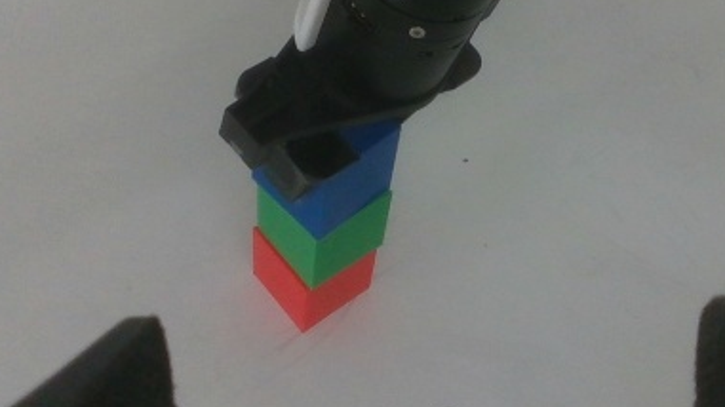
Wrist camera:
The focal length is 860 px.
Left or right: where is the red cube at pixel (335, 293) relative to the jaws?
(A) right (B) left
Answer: B
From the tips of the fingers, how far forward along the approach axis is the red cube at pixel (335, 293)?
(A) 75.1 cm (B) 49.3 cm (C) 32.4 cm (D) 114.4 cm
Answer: C
